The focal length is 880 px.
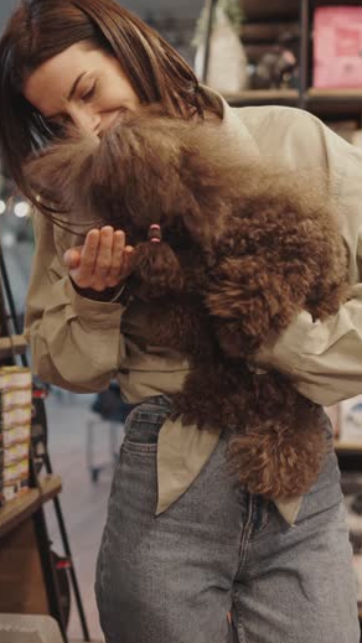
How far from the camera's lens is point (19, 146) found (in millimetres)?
1215

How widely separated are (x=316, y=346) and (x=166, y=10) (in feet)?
19.1

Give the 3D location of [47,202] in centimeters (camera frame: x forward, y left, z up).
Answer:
(103, 16, 14)

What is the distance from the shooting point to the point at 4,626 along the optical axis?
6.61 feet

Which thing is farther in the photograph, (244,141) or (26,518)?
(26,518)

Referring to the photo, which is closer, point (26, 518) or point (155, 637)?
point (155, 637)

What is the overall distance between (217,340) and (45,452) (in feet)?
4.56

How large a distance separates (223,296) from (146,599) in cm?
38

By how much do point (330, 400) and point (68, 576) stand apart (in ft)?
6.27

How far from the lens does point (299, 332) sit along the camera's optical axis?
984 millimetres

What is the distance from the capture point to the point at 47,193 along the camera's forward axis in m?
0.99

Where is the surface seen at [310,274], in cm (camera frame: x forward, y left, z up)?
(98, -15, 5)

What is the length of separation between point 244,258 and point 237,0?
260cm

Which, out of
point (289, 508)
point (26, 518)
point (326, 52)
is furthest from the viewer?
point (326, 52)

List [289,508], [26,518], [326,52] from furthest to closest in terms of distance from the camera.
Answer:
[326,52]
[26,518]
[289,508]

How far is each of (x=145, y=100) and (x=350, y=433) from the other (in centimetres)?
228

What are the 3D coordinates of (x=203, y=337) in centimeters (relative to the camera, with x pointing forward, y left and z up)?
(103, -3, -2)

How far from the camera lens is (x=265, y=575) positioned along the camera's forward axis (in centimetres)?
105

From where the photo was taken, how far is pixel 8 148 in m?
1.21

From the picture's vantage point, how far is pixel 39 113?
1.22 meters

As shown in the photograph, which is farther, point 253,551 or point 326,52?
point 326,52

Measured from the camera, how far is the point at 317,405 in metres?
1.12

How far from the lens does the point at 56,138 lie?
1.16 m
